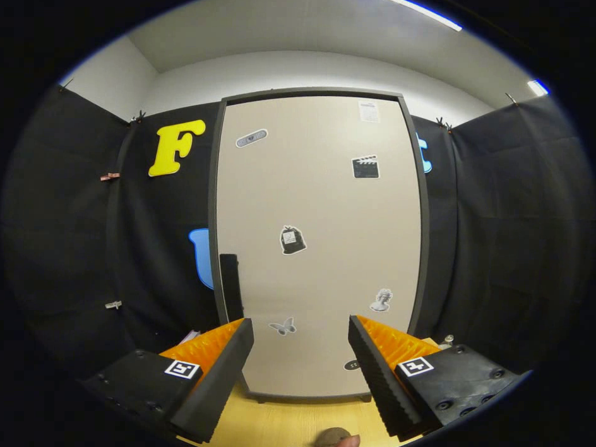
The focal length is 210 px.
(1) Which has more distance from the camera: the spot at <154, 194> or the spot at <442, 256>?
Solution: The spot at <442, 256>
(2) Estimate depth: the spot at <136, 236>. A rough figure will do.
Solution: 686 mm
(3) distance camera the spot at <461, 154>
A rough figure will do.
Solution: 838 mm
